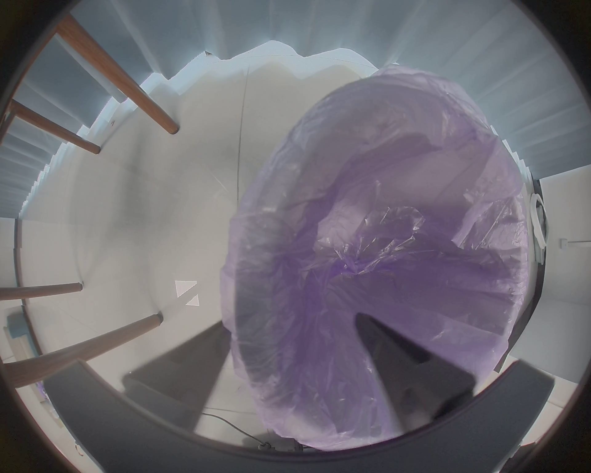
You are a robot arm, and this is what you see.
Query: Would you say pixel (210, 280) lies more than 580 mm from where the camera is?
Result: No
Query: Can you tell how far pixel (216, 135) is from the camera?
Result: About 281 mm
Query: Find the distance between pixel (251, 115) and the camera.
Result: About 288 mm
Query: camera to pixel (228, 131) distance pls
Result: About 283 mm
